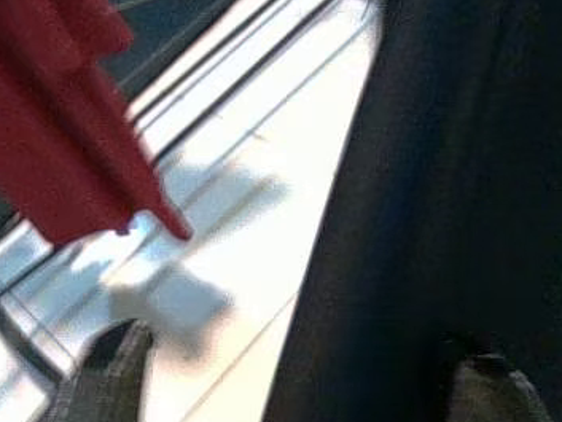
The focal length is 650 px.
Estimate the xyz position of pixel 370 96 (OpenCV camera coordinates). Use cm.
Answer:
(1.3, -1.6, 9.5)

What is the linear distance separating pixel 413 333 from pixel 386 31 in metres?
0.044

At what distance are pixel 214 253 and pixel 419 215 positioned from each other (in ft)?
3.521

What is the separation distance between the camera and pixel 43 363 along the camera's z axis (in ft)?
3.303

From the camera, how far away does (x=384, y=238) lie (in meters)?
0.092

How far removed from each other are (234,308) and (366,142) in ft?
3.302

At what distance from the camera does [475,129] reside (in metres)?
0.097

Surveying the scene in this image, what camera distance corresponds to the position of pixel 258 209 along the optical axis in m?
1.194

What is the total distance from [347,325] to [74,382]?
3.8 cm

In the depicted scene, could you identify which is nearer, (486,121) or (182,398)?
(486,121)

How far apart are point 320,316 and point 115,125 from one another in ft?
2.605

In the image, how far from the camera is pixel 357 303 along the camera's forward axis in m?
0.092

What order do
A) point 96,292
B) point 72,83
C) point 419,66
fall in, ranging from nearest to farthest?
point 419,66 < point 72,83 < point 96,292

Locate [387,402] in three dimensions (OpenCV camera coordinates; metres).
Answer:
(0.016, 0.028, 0.095)

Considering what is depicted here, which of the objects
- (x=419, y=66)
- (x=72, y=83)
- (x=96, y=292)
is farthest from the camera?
(x=96, y=292)

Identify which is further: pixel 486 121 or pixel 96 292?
pixel 96 292

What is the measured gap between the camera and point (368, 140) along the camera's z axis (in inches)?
3.66

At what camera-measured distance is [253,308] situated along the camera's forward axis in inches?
42.34

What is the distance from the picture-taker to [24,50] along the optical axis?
73.5cm

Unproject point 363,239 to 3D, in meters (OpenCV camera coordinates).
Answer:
(0.012, 0.004, 0.092)

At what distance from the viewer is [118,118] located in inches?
33.21

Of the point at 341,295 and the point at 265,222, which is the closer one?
the point at 341,295

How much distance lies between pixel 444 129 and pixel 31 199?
0.871 meters
